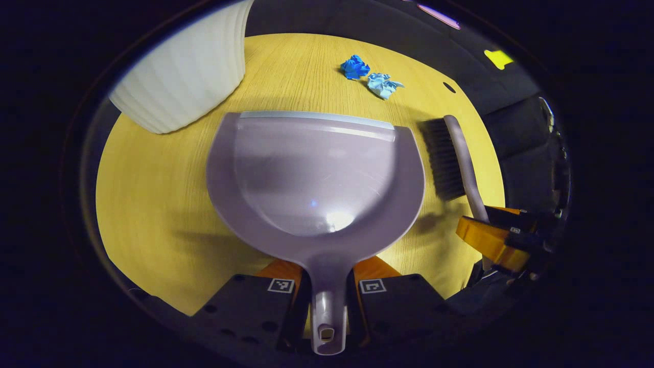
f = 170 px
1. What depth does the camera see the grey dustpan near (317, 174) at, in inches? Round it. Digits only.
6
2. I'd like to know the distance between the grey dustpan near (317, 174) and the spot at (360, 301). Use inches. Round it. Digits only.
5
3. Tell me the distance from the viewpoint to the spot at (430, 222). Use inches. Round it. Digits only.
7
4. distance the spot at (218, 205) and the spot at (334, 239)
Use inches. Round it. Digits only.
4
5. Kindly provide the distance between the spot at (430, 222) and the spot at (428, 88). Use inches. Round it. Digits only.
13
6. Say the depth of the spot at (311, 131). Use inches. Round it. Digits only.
6
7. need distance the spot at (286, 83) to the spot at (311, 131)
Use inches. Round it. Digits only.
4
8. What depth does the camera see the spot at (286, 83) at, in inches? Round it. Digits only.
7
